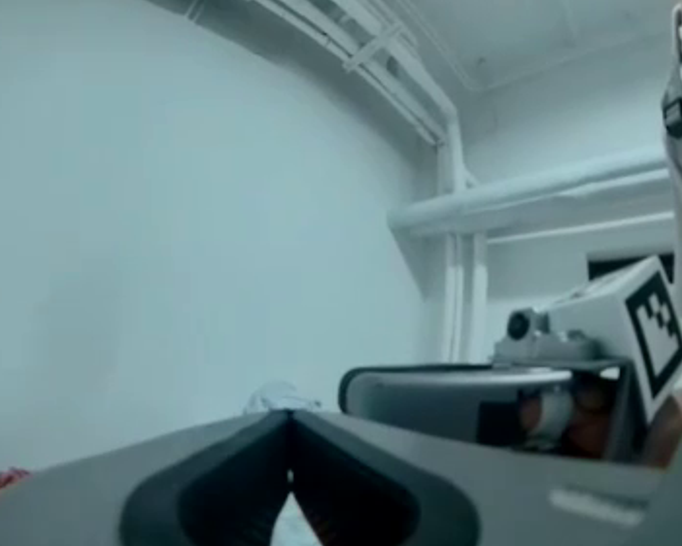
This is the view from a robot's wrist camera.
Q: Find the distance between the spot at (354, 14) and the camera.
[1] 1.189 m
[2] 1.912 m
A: [1]
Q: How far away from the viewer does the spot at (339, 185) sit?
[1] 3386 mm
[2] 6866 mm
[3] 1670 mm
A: [3]
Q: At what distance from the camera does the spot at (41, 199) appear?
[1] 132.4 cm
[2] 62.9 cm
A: [2]
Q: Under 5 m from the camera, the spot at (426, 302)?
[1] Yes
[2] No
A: [1]
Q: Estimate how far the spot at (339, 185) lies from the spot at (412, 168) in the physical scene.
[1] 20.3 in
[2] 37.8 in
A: [2]
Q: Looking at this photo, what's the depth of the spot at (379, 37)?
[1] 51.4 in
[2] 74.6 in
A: [1]
